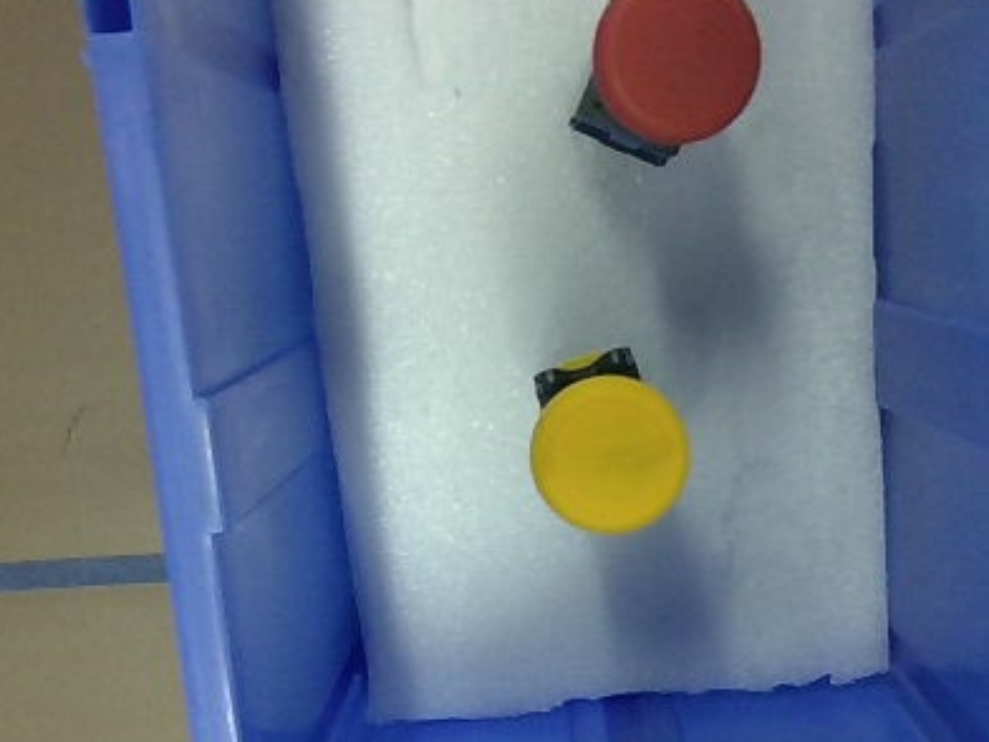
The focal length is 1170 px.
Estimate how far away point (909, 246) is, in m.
0.321
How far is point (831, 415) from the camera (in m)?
0.355
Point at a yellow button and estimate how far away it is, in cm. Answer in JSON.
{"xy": [609, 437], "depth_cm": 27.8}
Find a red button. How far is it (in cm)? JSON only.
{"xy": [677, 39], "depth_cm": 26.3}
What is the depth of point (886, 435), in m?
0.354
